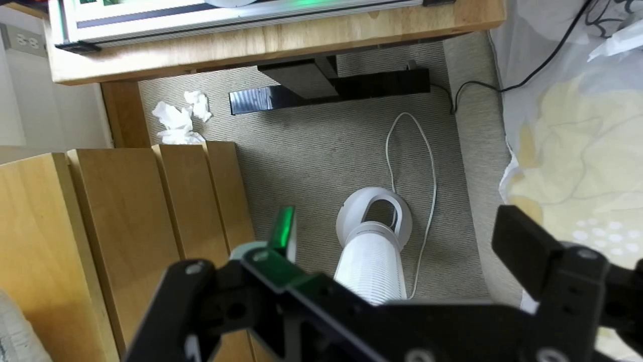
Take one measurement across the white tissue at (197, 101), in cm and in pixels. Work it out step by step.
Physical span ≈ 11.5 cm
Edges: (192, 91), (208, 120)
Span in pixels = √((208 - 192)² + (120 - 91)²) = 33 px
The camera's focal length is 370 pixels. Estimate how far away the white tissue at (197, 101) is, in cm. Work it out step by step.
Distance = focal length × physical span / span in pixels = 370 × 11.5 / 33 = 128.9 cm
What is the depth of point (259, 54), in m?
0.476
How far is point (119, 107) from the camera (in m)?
1.384
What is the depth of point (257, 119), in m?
1.281
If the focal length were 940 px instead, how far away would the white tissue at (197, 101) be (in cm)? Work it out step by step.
Distance = focal length × physical span / span in pixels = 940 × 11.5 / 33 = 327.6 cm
